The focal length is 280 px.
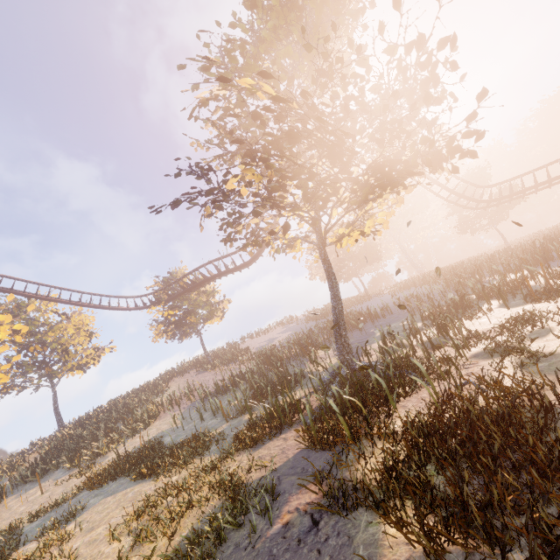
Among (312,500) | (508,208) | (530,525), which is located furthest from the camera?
(508,208)

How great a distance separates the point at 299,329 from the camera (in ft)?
116

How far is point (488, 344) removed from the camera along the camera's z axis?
8203 millimetres

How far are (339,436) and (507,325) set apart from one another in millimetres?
6518

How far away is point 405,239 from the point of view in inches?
2264

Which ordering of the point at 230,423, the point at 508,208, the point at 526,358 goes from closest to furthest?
1. the point at 526,358
2. the point at 230,423
3. the point at 508,208

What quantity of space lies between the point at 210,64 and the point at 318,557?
13546 millimetres

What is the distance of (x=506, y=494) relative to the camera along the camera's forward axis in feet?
10.0

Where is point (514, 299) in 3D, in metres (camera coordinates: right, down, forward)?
(10.25, 0.86, 12.22)

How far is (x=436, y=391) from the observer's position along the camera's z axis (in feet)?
21.9

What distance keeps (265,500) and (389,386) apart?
442 centimetres

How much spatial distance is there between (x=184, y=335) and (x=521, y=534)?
34.2 metres

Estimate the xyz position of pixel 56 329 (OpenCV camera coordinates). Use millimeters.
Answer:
(-20996, 4643, 26297)

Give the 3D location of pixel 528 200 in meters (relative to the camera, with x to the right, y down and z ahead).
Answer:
(50.29, -16.00, 56.56)

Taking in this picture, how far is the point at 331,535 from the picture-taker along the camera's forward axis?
3.99 meters

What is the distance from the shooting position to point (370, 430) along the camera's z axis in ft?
20.7

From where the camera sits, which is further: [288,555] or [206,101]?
[206,101]

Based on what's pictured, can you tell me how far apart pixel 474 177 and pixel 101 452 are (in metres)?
44.9

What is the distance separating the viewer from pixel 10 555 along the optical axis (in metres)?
8.20

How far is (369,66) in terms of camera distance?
28.9ft

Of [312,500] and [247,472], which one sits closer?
[312,500]

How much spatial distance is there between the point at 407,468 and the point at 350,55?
48.5ft

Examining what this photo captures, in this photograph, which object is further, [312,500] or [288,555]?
[312,500]
